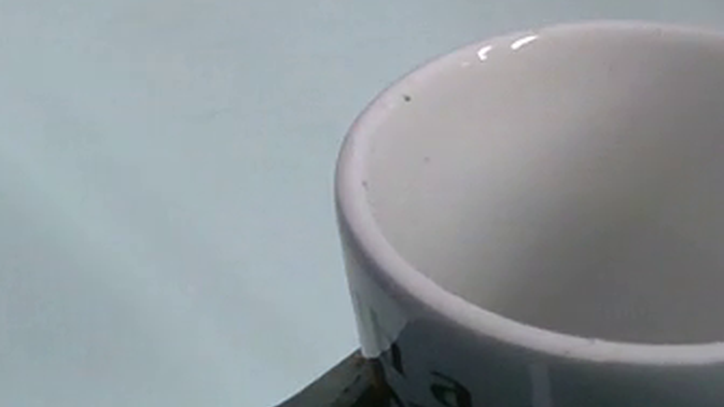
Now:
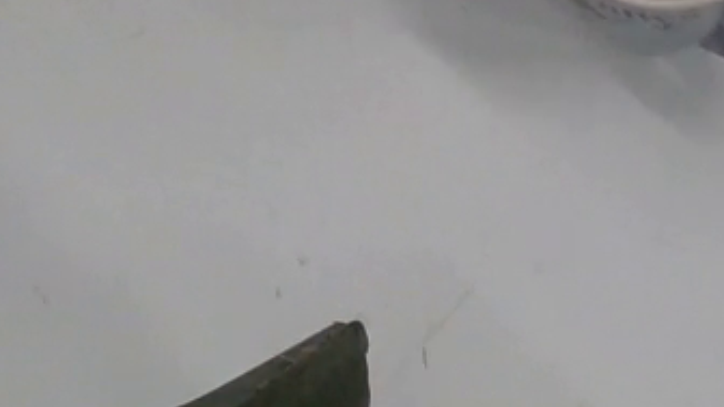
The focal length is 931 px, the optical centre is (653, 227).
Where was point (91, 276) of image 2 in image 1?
[158, 340]
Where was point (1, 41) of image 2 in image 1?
[72, 99]
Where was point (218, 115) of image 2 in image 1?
[298, 197]
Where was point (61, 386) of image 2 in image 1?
out of view
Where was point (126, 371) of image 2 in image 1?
out of view
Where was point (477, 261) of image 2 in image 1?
hidden
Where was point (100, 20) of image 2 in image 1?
[182, 92]
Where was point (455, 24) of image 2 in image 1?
hidden
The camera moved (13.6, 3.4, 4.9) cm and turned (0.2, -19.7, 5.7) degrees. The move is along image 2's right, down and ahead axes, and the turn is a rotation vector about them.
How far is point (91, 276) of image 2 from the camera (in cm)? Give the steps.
In image 1: (158, 340)
Lens distortion: small
Corrected for the turn = (158, 340) rotated by (-0.2, 19.7, -5.7) degrees = (528, 360)
Shift in x = 528 - 91 = 437 px
Pixels from centre = 528 - 653 = -125 px
Depth = (focal length * move right - pixels from centre * move ahead) / shift = (931 * 13.6 - (-125) * 4.9) / 437 = (12661.6 - (-612.5)) / 437 = 13274.1 / 437 = 30.4 cm
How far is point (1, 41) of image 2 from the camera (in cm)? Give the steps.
In image 1: (72, 99)
Lens distortion: too large to triangulate
Depth by eye: about 30.7 cm
